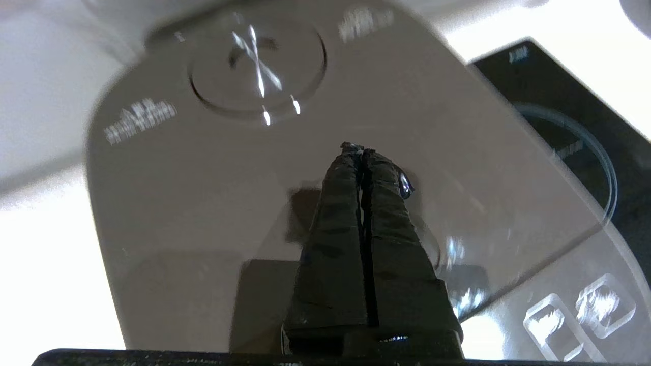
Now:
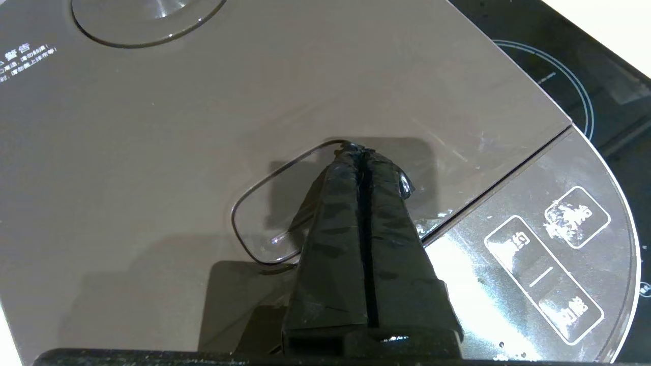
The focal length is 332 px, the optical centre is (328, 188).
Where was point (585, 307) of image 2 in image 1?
out of view
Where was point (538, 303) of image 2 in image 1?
out of view
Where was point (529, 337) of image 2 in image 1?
out of view
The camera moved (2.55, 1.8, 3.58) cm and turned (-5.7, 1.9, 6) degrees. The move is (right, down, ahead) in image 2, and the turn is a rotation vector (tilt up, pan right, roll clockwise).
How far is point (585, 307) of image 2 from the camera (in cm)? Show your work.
Same point in image 1: out of view, so can't triangulate
Estimated depth: about 13.2 cm
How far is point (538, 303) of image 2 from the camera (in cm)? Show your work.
Same point in image 1: out of view, so can't triangulate
Estimated depth: about 13.2 cm
